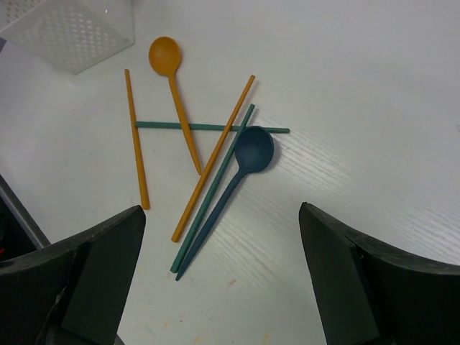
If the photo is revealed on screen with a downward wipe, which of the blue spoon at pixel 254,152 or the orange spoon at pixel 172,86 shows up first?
The orange spoon

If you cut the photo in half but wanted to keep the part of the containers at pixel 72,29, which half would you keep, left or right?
Left

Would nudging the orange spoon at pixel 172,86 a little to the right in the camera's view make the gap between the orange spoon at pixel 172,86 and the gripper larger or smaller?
Smaller

